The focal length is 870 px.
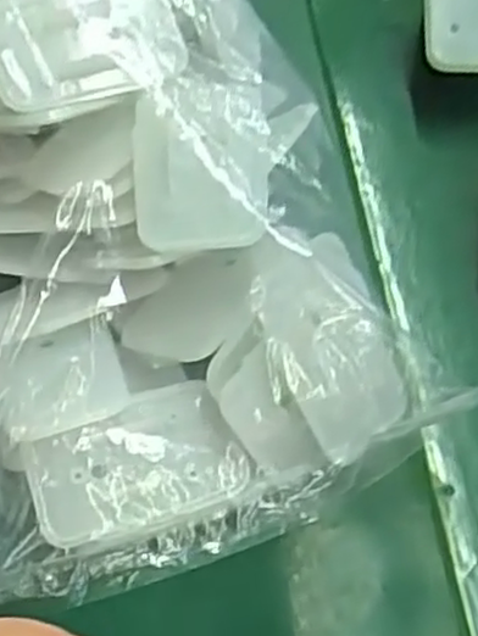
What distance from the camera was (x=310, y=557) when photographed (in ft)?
0.89

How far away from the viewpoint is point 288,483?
27.7 cm

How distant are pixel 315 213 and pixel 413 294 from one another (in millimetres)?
73

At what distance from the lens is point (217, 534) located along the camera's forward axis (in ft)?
0.88

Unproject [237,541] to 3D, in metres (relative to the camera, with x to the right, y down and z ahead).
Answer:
(0.000, 0.070, 0.267)

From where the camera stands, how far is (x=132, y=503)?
268 mm

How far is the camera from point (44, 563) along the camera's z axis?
0.845 feet

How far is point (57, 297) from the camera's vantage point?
29.5 cm

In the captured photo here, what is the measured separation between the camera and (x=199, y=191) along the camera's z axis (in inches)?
11.38

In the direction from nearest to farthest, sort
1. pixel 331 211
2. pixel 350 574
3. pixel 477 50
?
pixel 350 574 < pixel 331 211 < pixel 477 50

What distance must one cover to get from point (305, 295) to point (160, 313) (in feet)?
0.19

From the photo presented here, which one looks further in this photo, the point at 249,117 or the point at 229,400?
the point at 249,117

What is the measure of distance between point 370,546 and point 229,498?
0.155 feet

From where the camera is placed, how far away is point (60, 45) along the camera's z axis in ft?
1.02

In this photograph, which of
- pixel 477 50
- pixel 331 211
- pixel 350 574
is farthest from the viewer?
pixel 477 50

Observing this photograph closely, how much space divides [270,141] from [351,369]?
83 mm

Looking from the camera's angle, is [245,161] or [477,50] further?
[477,50]

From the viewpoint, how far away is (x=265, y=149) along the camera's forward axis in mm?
304

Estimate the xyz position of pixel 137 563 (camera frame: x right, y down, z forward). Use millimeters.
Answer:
(-31, 76, 262)

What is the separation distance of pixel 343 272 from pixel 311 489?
6.9 centimetres

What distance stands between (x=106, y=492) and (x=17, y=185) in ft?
0.41

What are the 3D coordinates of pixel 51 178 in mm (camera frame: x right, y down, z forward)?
(-68, -50, 319)

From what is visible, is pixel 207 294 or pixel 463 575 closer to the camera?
pixel 463 575
